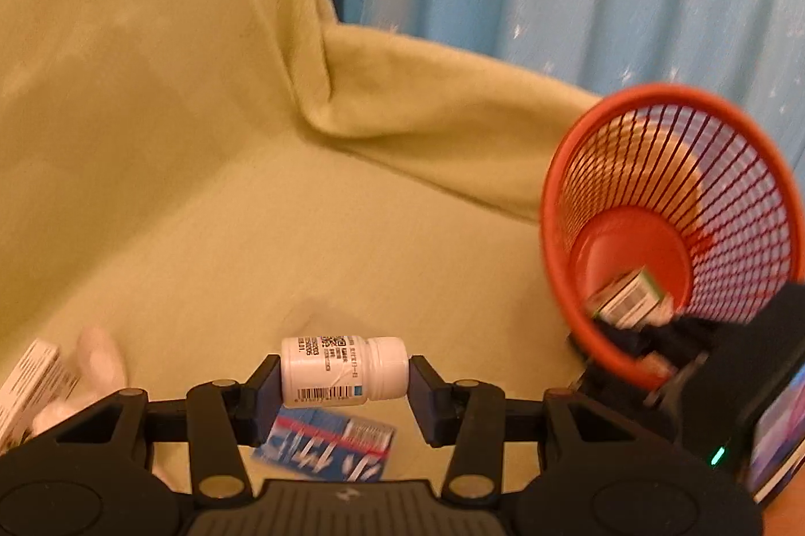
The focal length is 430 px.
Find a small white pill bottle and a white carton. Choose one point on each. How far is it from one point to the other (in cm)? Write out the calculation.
Small white pill bottle: at (341, 370), depth ≈ 13.1 cm
White carton: at (15, 401), depth ≈ 21.7 cm
Gap across the image ≈ 23.8 cm
Depth gap = 21.7 − 13.1 = 8.6 cm
Straight-line distance = √(gap across the image² + depth gap²) = √(23.8² + 8.6²) = 25.3 cm
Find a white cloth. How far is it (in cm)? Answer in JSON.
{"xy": [94, 361], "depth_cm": 28.6}
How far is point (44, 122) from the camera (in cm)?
25.1
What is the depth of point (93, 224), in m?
0.336
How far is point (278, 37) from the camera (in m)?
0.466
